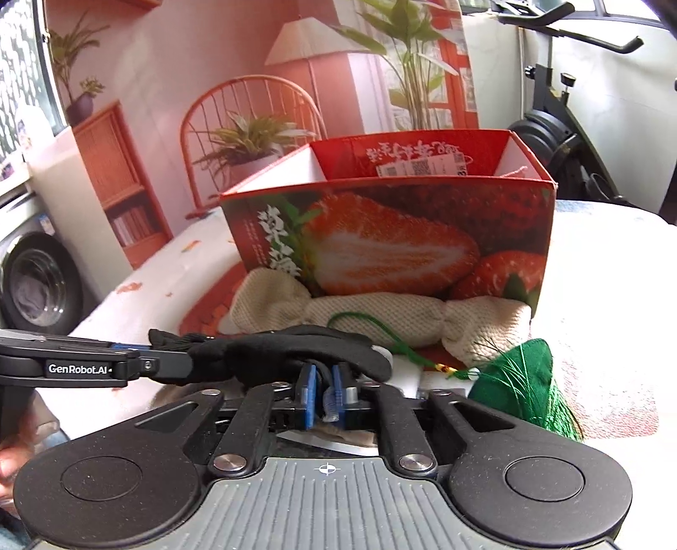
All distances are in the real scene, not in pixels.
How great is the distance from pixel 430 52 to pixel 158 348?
100.0cm

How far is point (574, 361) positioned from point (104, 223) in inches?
61.28

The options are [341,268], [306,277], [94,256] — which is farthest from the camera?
[94,256]

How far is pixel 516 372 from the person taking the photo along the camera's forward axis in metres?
0.152

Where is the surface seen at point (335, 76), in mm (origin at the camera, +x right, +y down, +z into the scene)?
(34, -613, 732)

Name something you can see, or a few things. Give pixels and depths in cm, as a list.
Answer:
- green tassel (522,383): 14.6 cm
- cream knitted cloth (381,315): 26.3 cm

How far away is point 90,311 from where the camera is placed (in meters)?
1.239

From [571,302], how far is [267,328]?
0.309 m

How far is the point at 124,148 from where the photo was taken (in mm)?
745

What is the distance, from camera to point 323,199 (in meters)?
0.260

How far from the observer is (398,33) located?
2.155ft

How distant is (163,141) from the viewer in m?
0.765

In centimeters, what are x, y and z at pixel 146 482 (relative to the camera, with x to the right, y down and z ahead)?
(-3.4, 3.6, 4.6)

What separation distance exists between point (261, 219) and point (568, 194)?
1046 mm

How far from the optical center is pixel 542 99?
72.6 cm

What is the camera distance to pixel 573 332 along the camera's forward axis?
0.722 ft

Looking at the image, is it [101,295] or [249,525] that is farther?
[101,295]

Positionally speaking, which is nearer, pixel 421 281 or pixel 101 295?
pixel 421 281
